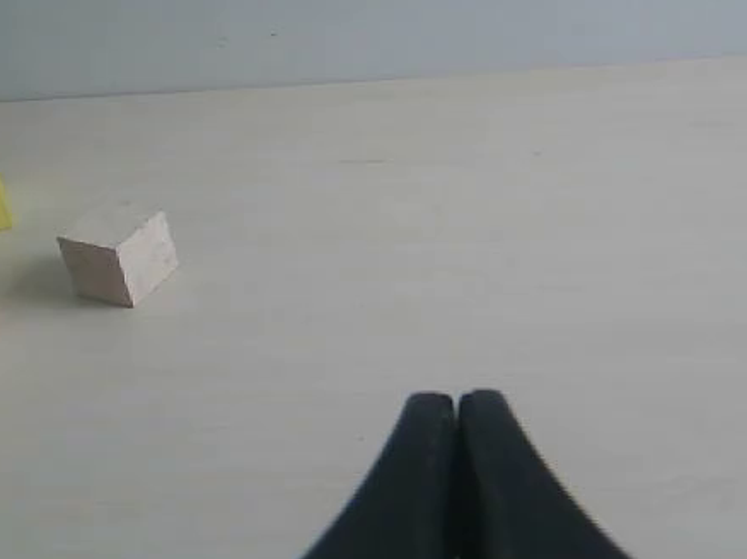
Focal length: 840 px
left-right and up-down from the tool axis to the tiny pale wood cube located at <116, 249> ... 16.3 centimeters left, 8.8 centimeters down.
